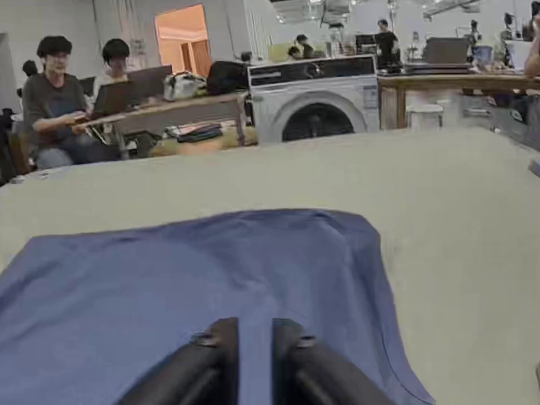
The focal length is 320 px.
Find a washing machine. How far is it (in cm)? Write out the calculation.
Position in the image: (304, 99)
Edge pixels: (252, 105), (378, 91)
Apparent size = sqrt((378 - 252)^2 + (105 - 91)^2) = 127 px
Actual size: about 58.0 cm
Distance from the camera = focal length * actual size / apparent size = 320 * 58.0 / 127 = 146.1 cm
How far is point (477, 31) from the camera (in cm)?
457.7
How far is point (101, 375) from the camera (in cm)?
25.6
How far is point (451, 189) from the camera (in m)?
0.554
